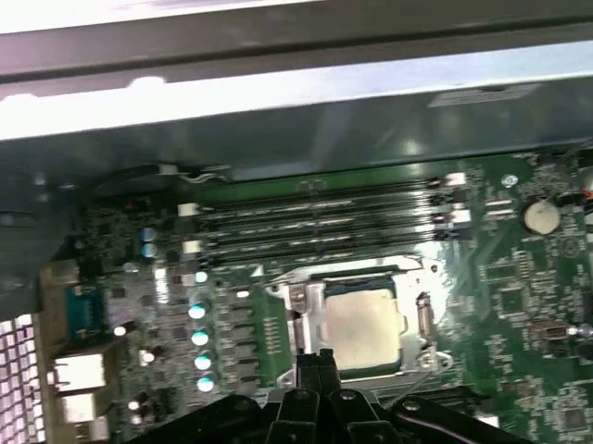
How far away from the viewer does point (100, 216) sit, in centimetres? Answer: Close to 21.3 centimetres.
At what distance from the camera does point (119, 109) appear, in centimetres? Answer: Looks like 6.6 centimetres.
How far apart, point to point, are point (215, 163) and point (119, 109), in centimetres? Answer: I get 10.8 centimetres.
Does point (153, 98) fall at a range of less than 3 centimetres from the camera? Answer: No.
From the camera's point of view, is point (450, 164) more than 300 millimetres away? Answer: No.
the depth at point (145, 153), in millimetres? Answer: Maybe 141 millimetres.
